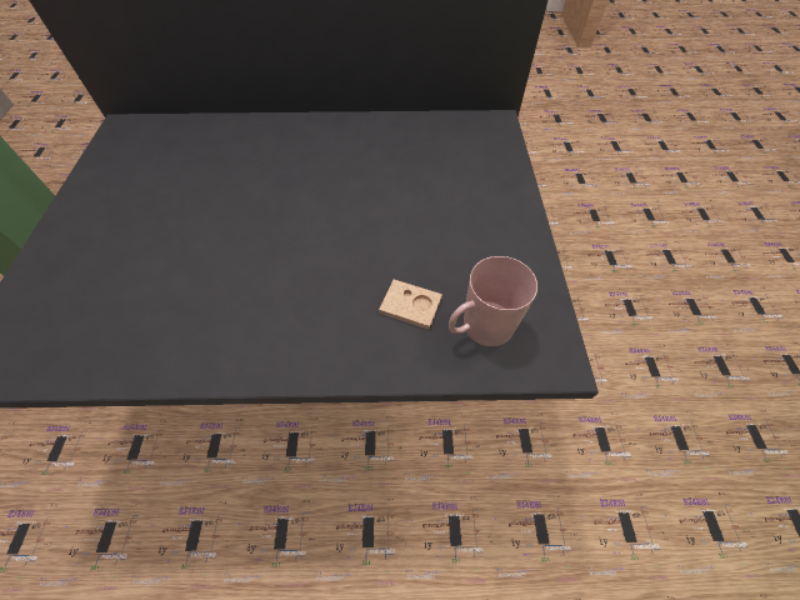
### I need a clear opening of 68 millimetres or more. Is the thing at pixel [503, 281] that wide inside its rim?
Yes.

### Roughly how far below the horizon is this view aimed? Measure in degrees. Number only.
57

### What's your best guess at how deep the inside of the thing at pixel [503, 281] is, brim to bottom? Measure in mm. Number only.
117

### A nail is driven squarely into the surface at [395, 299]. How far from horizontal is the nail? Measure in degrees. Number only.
90

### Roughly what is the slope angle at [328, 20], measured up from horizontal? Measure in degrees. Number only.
90

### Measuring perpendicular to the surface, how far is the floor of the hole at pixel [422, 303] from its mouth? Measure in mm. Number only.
10

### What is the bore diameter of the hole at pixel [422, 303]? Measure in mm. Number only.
34

